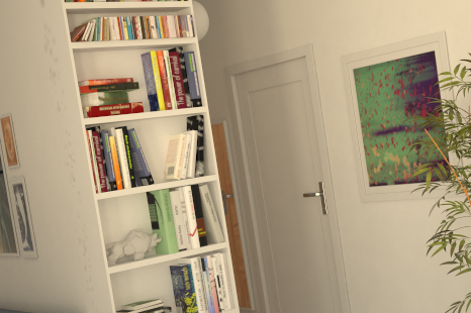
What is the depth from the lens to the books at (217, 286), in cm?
474.3
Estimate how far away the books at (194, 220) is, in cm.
467.9
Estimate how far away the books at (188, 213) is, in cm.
465.2
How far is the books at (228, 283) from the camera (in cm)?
478.9
